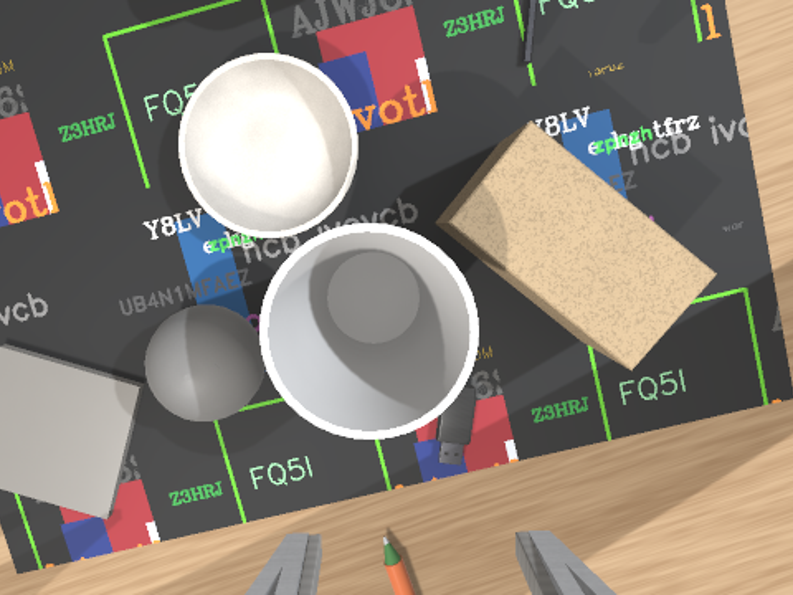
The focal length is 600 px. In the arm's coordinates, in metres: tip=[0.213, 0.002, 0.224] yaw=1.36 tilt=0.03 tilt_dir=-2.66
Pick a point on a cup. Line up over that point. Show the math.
Cup: pixel (369, 331)
Going straight down, the gripper lands at: (396, 342)
Gap right in the image ≈ -0.014 m
Gap up in the image ≈ 0.004 m
Image right, in the arm's axes = (cos(yaw), sin(yaw)) = (cos(1.36), sin(1.36)) = (0.209, 0.978)
Image up, in the arm's axes = (-sin(yaw), cos(yaw)) = (-0.978, 0.209)
Move = gap right × image right + gap up × image up = -0.014 × (0.209, 0.978) + 0.004 × (-0.978, 0.209) = (-0.007, -0.013) m
New position = tip + move = (0.213, 0.002) + (-0.007, -0.013) = (0.206, -0.011) m
Length of the move = √((-0.007)² + (-0.013)²) = 0.015 m
Lined up before moving (within 0.02 m)? 0.015 < 0.02, so yes
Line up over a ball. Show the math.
Ball: pixel (205, 362)
Going straight down, the gripper lands at: (396, 342)
Gap right in the image ≈ -0.086 m
Gap up in the image ≈ 0.000 m
Image right, in the arm's axes = (cos(yaw), sin(yaw)) = (cos(1.36), sin(1.36)) = (0.209, 0.978)
Image up, in the arm's axes = (-sin(yaw), cos(yaw)) = (-0.978, 0.209)
Move = gap right × image right + gap up × image up = -0.086 × (0.209, 0.978) + 0.000 × (-0.978, 0.209) = (-0.018, -0.084) m
New position = tip + move = (0.213, 0.002) + (-0.018, -0.084) = (0.195, -0.082) m
Length of the move = √((-0.018)² + (-0.084)²) = 0.086 m
Lined up before moving (within 0.02 m)? 0.086 ≥ 0.02, so no
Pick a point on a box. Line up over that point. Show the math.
Box: pixel (575, 247)
Going straight down, the gripper lands at: (396, 342)
Gap right in the image ≈ 0.072 m
Gap up in the image ≈ 0.049 m
Image right, in the arm's axes = (cos(yaw), sin(yaw)) = (cos(1.36), sin(1.36)) = (0.209, 0.978)
Image up, in the arm's axes = (-sin(yaw), cos(yaw)) = (-0.978, 0.209)
Move = gap right × image right + gap up × image up = 0.072 × (0.209, 0.978) + 0.049 × (-0.978, 0.209) = (-0.033, 0.081) m
New position = tip + move = (0.213, 0.002) + (-0.033, 0.081) = (0.180, 0.083) m
Length of the move = √((-0.033)² + 0.081²) = 0.087 m
Lined up before moving (within 0.02 m)? 0.087 ≥ 0.02, so no
